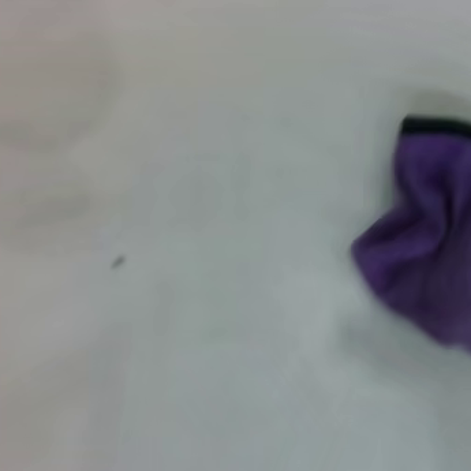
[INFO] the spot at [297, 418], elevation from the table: 0 cm
